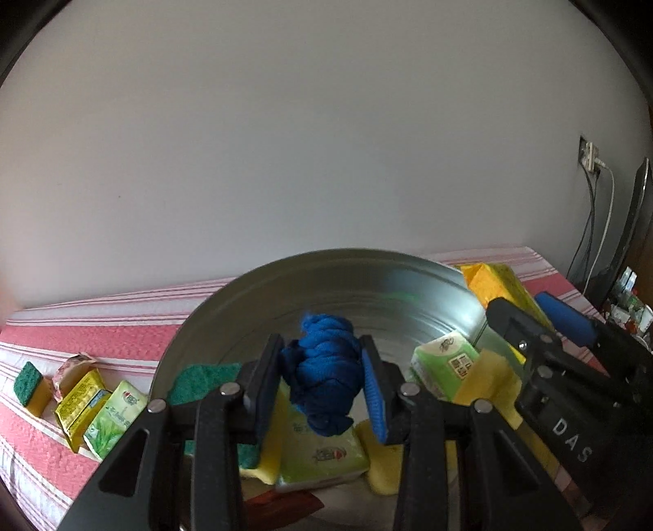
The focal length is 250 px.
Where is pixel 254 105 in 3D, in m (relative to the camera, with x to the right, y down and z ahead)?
(-0.075, -0.191, 0.225)

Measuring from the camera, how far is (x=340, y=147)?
27.2 cm

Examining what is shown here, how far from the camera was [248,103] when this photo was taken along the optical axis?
22.1 cm

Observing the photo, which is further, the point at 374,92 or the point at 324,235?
the point at 324,235

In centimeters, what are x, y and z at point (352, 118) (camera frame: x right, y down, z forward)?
(3.7, -18.7, 25.1)

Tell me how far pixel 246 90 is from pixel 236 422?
295mm

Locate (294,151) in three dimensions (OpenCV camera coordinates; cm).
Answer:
(-3.2, -14.8, 26.6)

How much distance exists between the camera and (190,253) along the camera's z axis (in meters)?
0.316

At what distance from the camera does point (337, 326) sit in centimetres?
12.1

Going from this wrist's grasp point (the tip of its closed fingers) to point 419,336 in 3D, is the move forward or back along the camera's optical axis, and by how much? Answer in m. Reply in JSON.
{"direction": "forward", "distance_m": 0.096}

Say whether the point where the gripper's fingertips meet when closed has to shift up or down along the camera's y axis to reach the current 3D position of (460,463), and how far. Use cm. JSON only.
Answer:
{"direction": "down", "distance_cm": 2.4}

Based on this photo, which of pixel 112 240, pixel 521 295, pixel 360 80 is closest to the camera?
pixel 521 295

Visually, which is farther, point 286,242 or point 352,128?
point 286,242

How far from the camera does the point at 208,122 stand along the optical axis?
22.4 centimetres

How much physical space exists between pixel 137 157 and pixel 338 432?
34.4 centimetres

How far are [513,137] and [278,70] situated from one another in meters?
0.369

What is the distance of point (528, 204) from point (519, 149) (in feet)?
0.415

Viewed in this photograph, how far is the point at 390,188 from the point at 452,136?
0.405 ft

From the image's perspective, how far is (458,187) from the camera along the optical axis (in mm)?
324

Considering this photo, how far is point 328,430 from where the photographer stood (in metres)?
0.098

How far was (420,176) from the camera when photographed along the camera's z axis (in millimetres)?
307

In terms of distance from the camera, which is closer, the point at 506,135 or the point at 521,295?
the point at 521,295

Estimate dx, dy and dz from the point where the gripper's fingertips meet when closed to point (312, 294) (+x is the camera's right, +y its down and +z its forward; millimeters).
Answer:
(-8, -20, 106)

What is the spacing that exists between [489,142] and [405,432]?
1.338 feet

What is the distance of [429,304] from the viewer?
23.2 centimetres

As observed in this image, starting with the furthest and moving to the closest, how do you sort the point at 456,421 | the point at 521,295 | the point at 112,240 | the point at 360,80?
the point at 112,240 → the point at 360,80 → the point at 521,295 → the point at 456,421

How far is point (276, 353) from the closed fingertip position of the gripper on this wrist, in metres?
0.034
